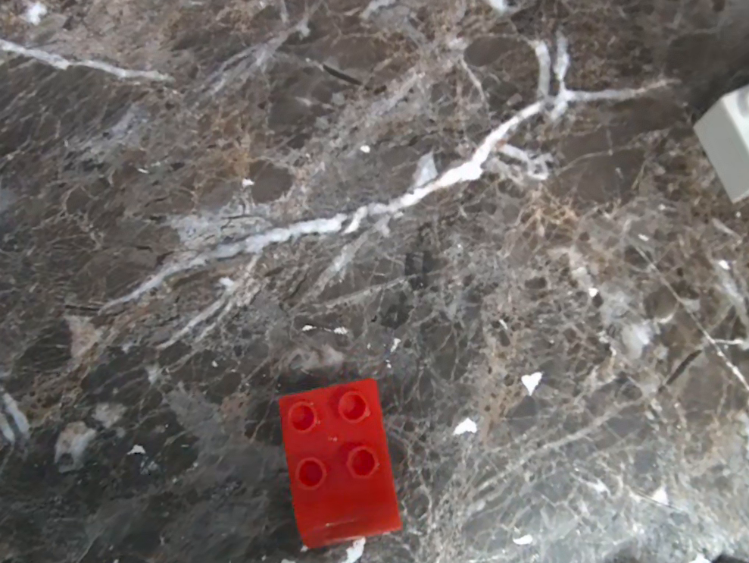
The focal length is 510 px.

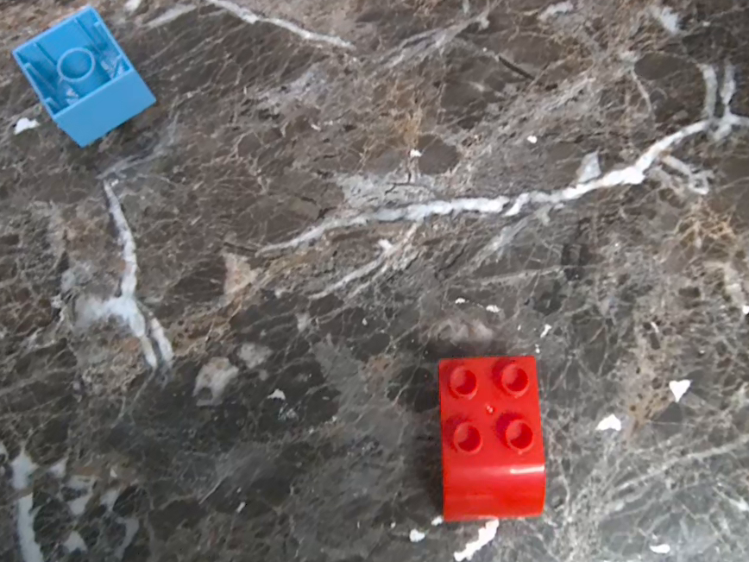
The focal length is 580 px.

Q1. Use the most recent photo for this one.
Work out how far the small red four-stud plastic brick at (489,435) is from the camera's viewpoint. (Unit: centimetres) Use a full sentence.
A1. The camera is separated from the small red four-stud plastic brick at (489,435) by 18.0 cm.

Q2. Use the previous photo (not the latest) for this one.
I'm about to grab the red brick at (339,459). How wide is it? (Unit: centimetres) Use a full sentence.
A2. The red brick at (339,459) measures 3.1 cm across.

